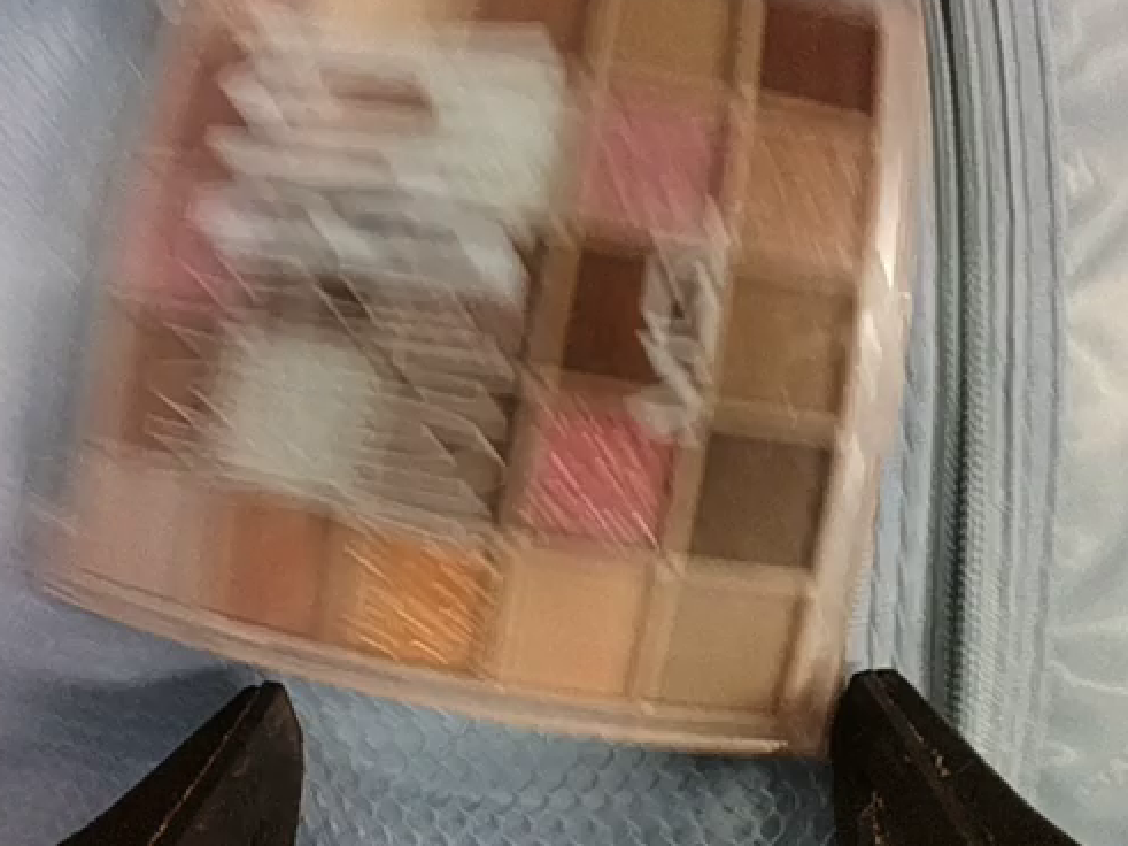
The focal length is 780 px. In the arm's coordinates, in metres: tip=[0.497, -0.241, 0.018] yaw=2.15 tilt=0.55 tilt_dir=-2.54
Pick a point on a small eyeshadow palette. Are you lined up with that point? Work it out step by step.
Small eyeshadow palette: pixel (497, 357)
Spot straight below the gripper: (549, 738)
Gap right in the image ≈ -0.006 m
Gap up in the image ≈ 0.049 m
Image right, in the arm's axes = (cos(yaw), sin(yaw)) = (cos(2.15), sin(2.15)) = (-0.547, 0.837)
Image up, in the arm's axes = (-sin(yaw), cos(yaw)) = (-0.837, -0.547)
Move = gap right × image right + gap up × image up = -0.006 × (-0.547, 0.837) + 0.049 × (-0.837, -0.547) = (-0.038, -0.032) m
New position = tip + move = (0.497, -0.241) + (-0.038, -0.032) = (0.459, -0.273) m
Length of the move = √((-0.038)² + (-0.032)²) = 0.050 m
Lined up (within 0.02 m)? 0.050 ≥ 0.02, so no
